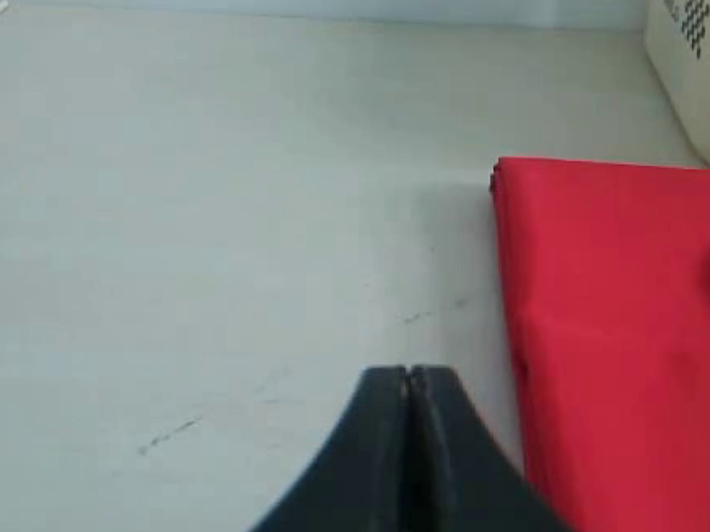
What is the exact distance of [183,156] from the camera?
0.498m

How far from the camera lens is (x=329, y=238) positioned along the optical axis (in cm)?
43.3

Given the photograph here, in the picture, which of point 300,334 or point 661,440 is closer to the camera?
point 661,440

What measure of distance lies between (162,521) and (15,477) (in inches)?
2.47

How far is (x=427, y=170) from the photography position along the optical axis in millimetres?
484

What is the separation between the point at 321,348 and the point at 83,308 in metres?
0.117

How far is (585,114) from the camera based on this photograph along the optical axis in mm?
533

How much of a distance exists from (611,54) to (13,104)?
0.434 metres

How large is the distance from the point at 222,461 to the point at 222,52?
0.376 m

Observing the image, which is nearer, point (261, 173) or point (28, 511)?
point (28, 511)

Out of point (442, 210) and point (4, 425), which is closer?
point (4, 425)

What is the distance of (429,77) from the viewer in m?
0.578

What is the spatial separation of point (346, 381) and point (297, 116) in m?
0.238

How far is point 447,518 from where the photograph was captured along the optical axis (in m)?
0.078

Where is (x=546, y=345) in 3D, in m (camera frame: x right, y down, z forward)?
(0.081, 0.034, 0.337)

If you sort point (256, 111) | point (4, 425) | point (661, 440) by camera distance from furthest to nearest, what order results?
point (256, 111) > point (4, 425) > point (661, 440)

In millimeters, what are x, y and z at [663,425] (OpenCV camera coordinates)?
(122, 63, 317)

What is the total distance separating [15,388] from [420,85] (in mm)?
338

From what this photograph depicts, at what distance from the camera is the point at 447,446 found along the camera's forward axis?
0.301ft

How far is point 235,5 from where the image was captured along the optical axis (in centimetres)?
66.5

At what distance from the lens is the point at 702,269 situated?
1.272 feet

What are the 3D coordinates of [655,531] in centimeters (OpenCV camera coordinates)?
(10.5, 9.2, 28.2)

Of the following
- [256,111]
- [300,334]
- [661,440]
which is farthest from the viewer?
[256,111]
